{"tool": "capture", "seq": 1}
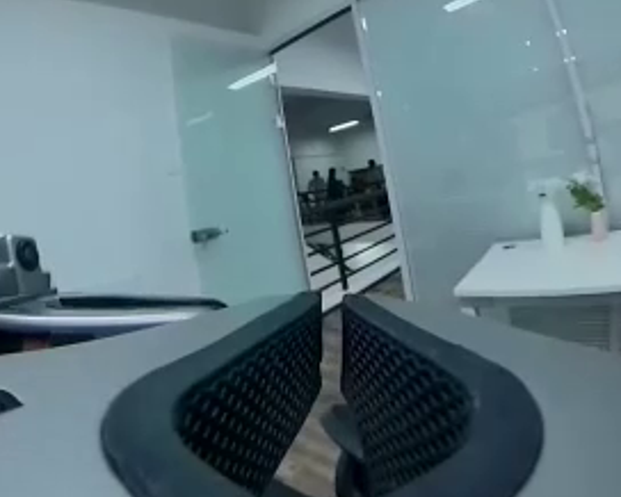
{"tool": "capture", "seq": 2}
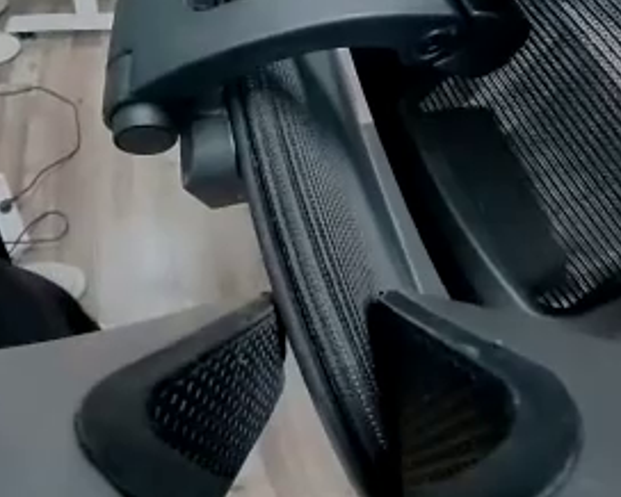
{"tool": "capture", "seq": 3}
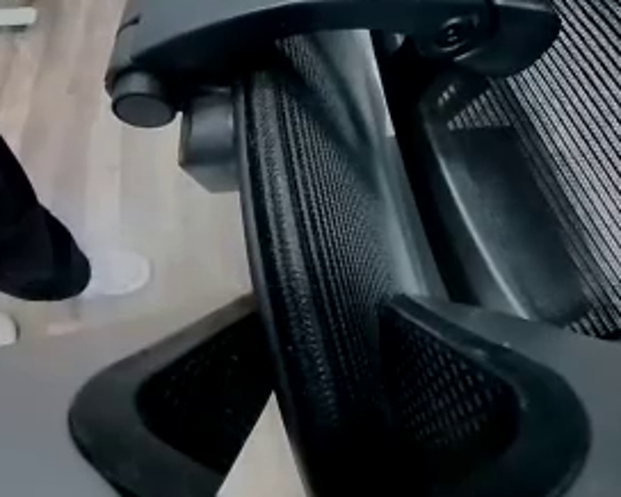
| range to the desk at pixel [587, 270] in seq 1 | 0.99 m. |
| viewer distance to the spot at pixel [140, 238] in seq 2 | 0.82 m. |
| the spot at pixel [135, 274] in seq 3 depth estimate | 0.82 m. |
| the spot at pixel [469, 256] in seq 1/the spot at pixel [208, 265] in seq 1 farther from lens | The spot at pixel [208, 265] in seq 1. |
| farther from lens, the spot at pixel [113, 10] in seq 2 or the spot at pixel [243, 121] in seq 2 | The spot at pixel [113, 10] in seq 2. |
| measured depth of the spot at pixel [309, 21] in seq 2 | 0.09 m. |
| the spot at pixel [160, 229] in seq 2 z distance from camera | 0.84 m. |
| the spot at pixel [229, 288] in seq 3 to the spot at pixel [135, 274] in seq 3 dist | 0.23 m. |
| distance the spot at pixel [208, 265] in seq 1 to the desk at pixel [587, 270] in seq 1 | 1.83 m. |
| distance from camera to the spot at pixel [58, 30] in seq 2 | 0.80 m. |
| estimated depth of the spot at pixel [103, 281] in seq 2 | 0.78 m. |
